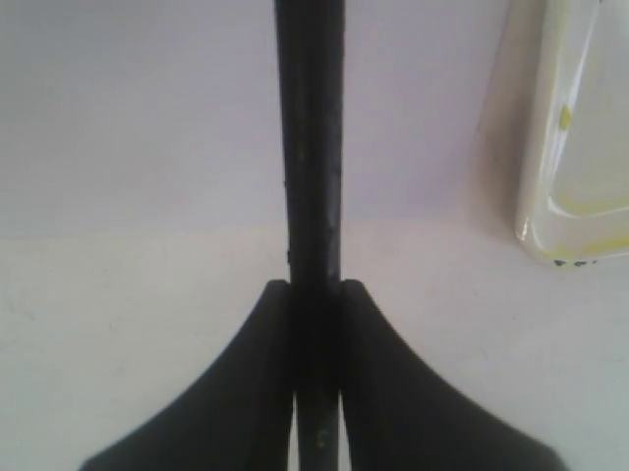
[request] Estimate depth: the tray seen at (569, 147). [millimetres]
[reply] Approximately 153 millimetres.
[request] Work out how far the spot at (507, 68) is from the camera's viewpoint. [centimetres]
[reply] Roughly 13.7 centimetres.
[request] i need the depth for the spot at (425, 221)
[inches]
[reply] Somewhere near 6.5 inches.
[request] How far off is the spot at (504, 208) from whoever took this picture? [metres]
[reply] Approximately 0.167 metres.
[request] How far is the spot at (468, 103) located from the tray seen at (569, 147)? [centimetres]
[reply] That's roughly 3.8 centimetres.
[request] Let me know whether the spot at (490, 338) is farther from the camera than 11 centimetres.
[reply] yes
